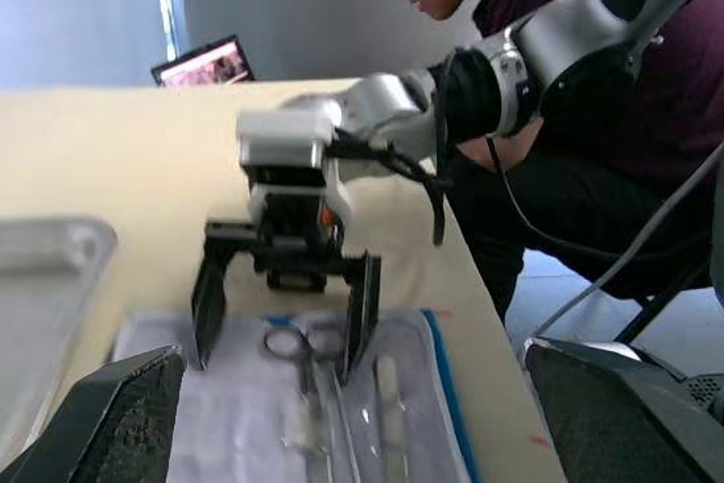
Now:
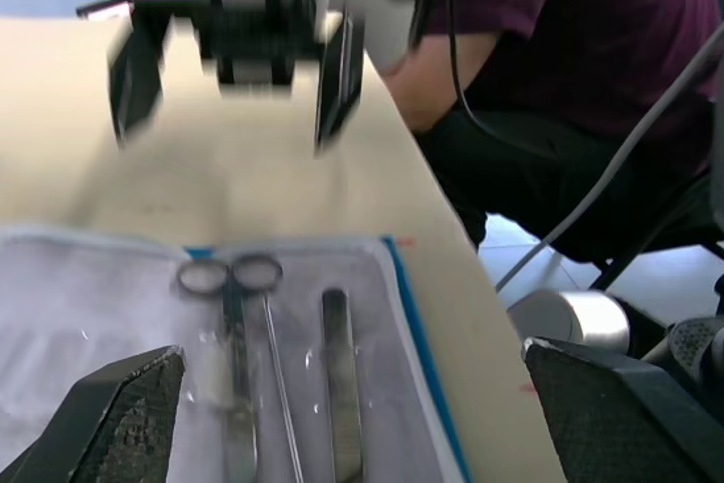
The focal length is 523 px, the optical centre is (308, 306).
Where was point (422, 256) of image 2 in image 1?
[456, 326]
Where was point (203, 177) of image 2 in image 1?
hidden
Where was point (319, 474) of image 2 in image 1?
out of view
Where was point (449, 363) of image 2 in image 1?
[474, 417]
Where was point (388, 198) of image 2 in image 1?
[429, 272]
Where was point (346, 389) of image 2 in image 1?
[395, 437]
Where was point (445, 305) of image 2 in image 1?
[473, 369]
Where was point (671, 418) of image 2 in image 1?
on the gripper
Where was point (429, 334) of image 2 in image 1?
[460, 393]
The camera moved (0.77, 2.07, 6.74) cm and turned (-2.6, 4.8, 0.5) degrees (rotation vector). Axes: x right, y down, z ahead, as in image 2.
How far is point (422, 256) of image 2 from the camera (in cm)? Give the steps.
Same point in image 1: (456, 326)
Lens distortion: small
Without the rotation = (456, 326) rotated by (2.6, -4.8, -0.5) degrees = (410, 301)
Disparity in y = 301 - 256 = 45 px
Pixels from centre = 301 - 306 = -5 px
Depth = (focal length × move down - pixels from centre × move ahead) / disparity = (523 × 2.07 - (-5) × 6.74) / 45 = (1082.61 - (-33.7)) / 45 = 1116.31 / 45 = 24.8 cm
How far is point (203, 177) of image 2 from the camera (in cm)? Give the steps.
Same point in image 1: hidden, so can't triangulate
Depth ≈ 31.6 cm
